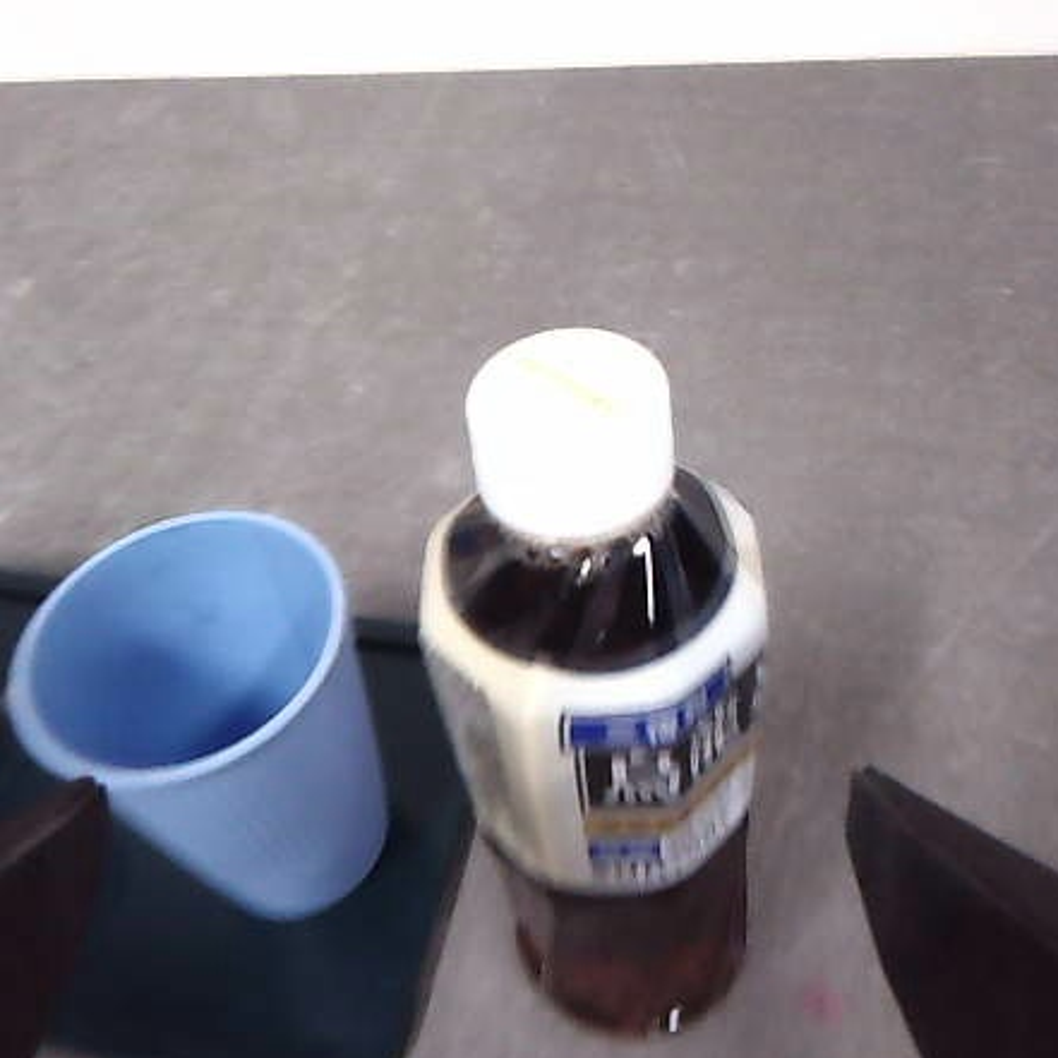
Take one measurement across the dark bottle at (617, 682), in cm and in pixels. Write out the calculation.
Physical size ~ 5.7 cm
Edges: (433, 682), (759, 682)
Apparent size = 759 - 433 = 326 px
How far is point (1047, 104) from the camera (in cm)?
55.3
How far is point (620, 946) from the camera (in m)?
0.25
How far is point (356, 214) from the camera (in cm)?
57.5
